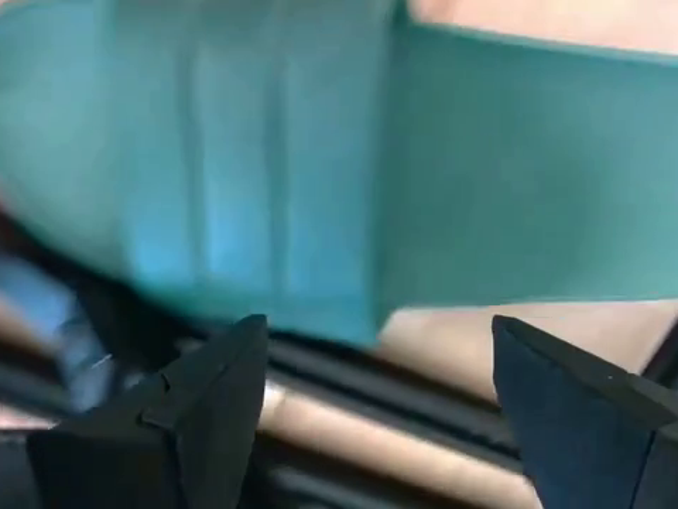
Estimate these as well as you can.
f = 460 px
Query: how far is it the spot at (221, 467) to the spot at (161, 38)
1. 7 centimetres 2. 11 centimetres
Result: 2
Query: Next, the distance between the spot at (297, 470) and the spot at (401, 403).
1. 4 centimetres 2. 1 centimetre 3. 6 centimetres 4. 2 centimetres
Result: 3
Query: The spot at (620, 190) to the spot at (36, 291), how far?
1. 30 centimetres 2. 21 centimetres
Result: 2
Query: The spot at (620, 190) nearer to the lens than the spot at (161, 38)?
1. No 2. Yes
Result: 1
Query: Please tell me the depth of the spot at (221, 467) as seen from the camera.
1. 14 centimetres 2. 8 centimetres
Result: 2
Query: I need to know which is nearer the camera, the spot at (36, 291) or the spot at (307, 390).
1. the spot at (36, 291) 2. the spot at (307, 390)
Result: 1
